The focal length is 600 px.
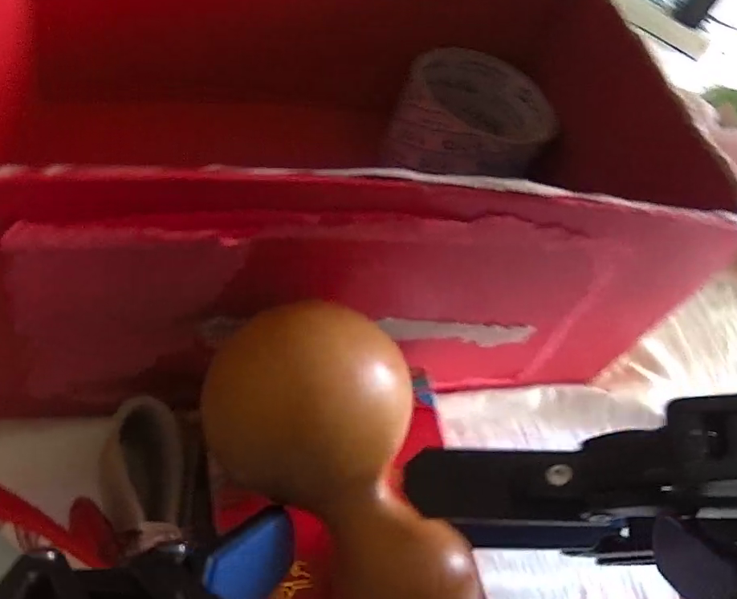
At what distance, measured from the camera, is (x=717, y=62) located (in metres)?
0.599

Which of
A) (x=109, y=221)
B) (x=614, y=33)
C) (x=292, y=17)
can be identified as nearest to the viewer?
(x=109, y=221)

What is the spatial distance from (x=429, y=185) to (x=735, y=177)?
13.3 centimetres

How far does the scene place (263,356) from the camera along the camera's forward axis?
0.135 metres

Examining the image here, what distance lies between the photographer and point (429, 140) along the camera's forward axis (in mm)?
290

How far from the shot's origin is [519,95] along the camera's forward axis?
327mm

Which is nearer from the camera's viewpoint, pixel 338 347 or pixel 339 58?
pixel 338 347

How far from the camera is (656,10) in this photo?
55.8cm

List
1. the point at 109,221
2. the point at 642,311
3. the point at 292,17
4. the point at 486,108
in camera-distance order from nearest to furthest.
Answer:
the point at 109,221, the point at 642,311, the point at 292,17, the point at 486,108

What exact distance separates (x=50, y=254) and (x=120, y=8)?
195 millimetres

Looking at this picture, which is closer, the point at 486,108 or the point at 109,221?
the point at 109,221

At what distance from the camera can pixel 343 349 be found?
0.133 meters

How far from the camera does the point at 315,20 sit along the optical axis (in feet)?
0.968

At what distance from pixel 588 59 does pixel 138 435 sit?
0.882ft

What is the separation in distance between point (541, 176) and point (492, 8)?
101mm

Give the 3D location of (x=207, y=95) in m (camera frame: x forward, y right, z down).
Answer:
(0.326, -0.097, -0.118)

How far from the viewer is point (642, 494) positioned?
0.365 feet

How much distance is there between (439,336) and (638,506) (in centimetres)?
10.6

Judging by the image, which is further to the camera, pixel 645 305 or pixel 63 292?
pixel 645 305

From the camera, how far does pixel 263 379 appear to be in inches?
5.22

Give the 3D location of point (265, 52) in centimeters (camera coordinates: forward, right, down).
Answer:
(30.7, -6.1, -13.6)

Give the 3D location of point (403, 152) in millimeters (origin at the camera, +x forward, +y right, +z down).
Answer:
(307, 16, -77)
